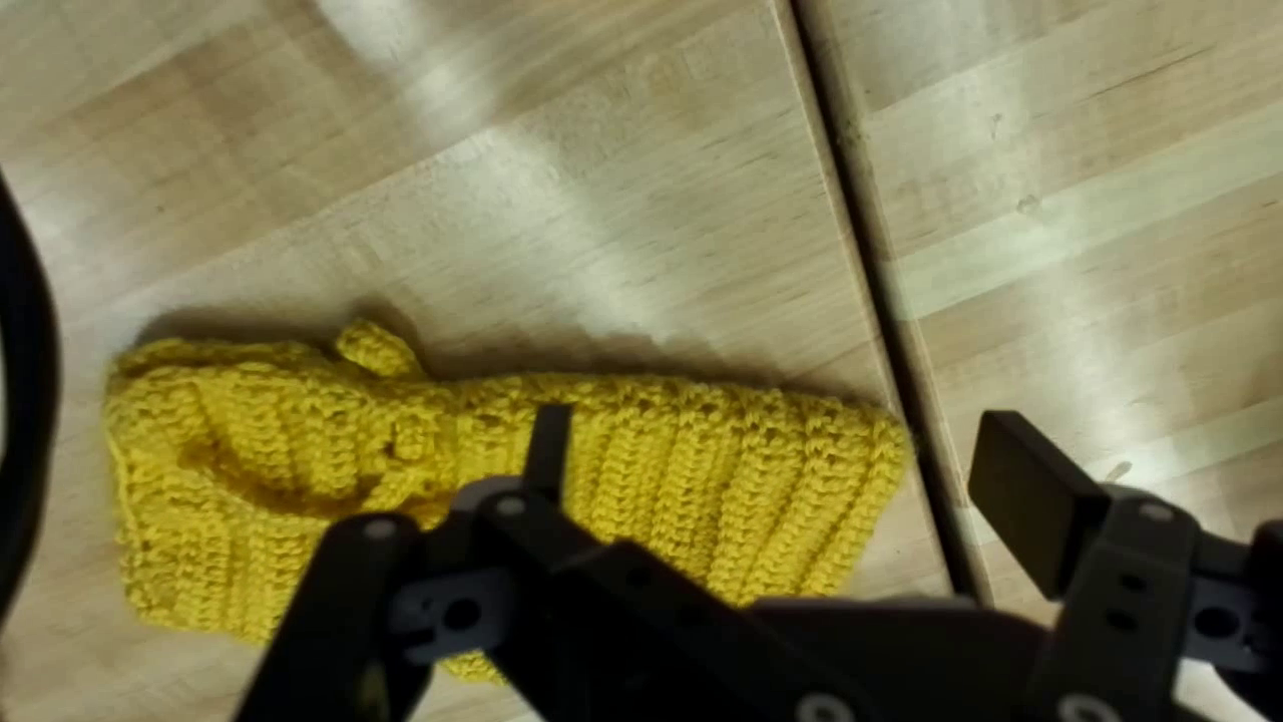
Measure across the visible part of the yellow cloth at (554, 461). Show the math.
Actual span ≈ 27.8 cm
Endpoints: (115, 497), (903, 433)
Span in pixels = √((903 - 115)² + (497 - 433)²) = 791 px
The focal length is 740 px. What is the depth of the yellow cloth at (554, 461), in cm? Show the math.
Depth = focal length × actual span / span in pixels = 740 × 27.8 / 791 = 26.0 cm
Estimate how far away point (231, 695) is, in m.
0.341
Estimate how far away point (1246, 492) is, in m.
0.332
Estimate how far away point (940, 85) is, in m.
0.223
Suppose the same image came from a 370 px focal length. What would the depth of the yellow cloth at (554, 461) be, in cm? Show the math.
Depth = focal length × actual span / span in pixels = 370 × 27.8 / 791 = 13.0 cm
